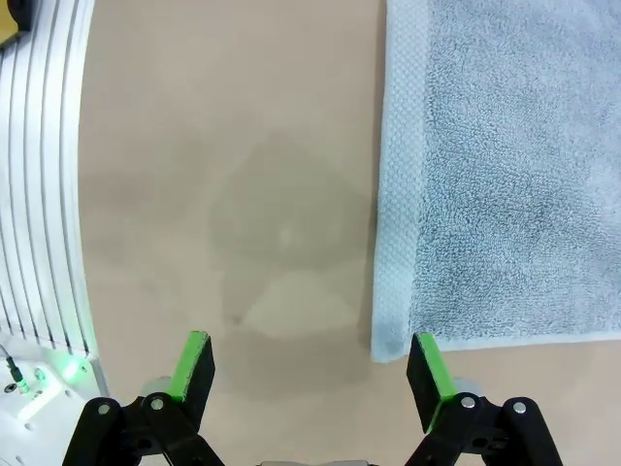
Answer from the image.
how far away is the surface at (x=577, y=345) from the surface at (x=137, y=185)
Measure in inches. Tell me briefly.
Straight line: 10 inches.
What's the camera depth reading for the surface at (x=577, y=345)? Measure in inches. Tell me briefly.
Its depth is about 6 inches.
does the camera sit more than 10 inches from the surface at (x=137, y=185)
Write 1 for yes and 0 for no.
0
The surface at (x=134, y=250) — depth? Measure in inches. Tell me briefly.
Roughly 6 inches.
